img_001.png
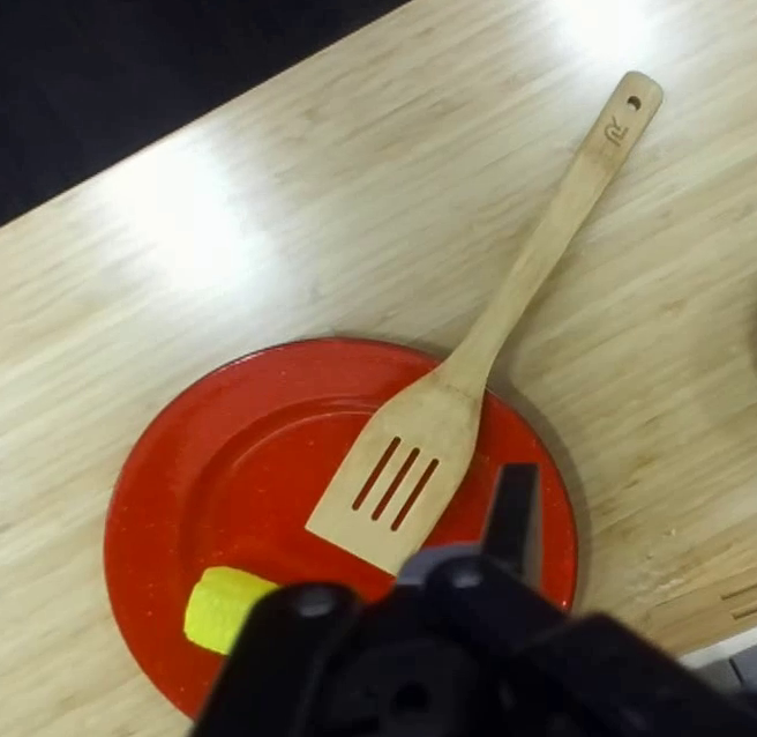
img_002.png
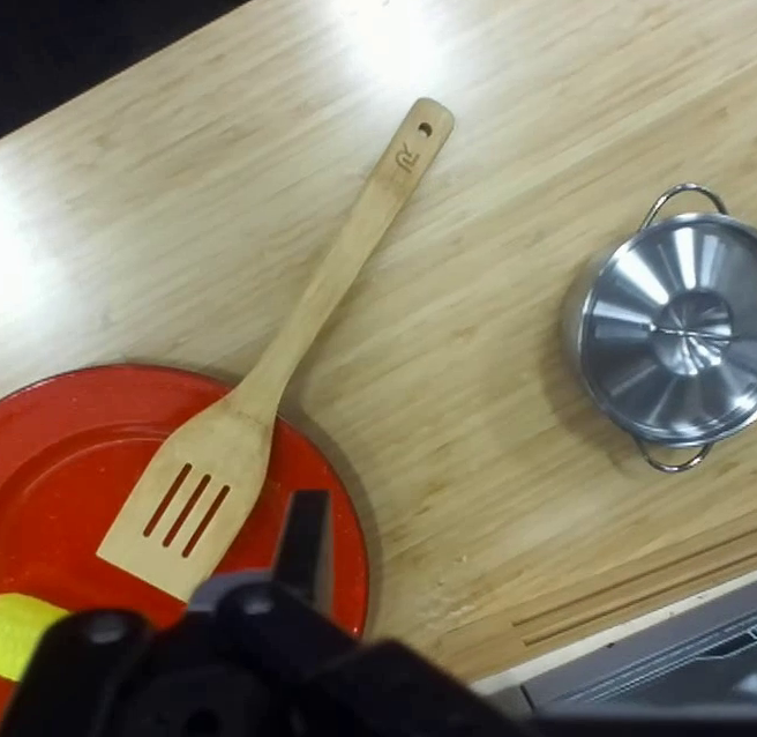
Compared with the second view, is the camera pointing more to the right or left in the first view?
left
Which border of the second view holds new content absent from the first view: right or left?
right
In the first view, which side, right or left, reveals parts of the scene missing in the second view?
left
